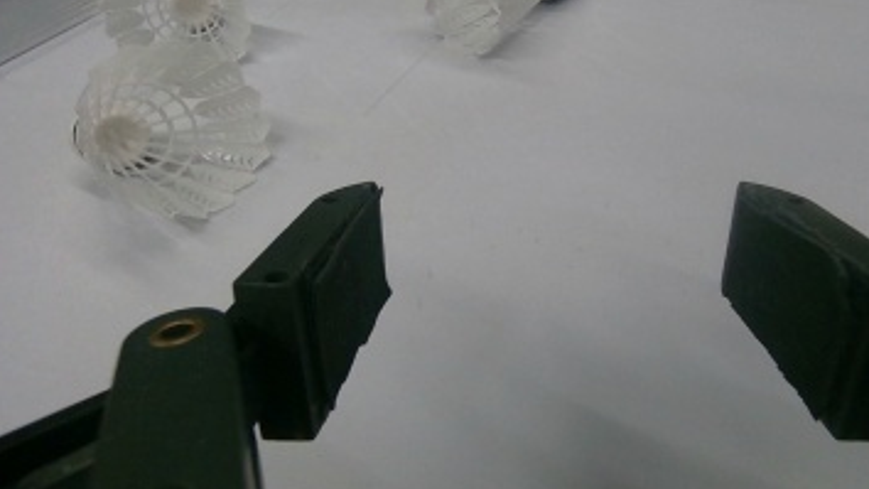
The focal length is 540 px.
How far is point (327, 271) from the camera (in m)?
0.075
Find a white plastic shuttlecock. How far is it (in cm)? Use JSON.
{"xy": [170, 124], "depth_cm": 19.2}
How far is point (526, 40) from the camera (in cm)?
25.7
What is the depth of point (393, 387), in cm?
14.1
